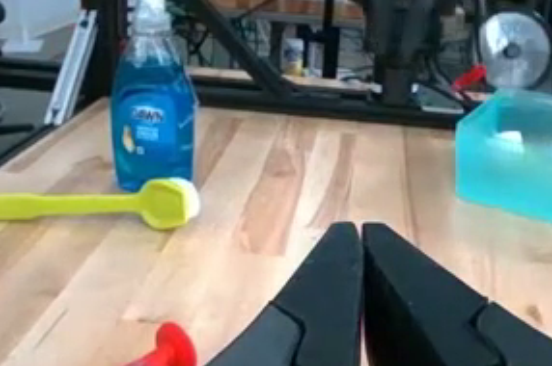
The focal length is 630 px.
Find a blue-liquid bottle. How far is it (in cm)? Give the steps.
Location: (153, 97)
Edges: (112, 88), (193, 88)
Size in pixels = 193 - 112 = 81 px
True size: about 6.6 cm
Distance = focal length * true size / size in pixels = 630 * 6.6 / 81 = 51.3 cm
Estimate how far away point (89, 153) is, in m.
0.618
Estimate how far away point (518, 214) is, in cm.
55.4
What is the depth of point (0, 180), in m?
0.546
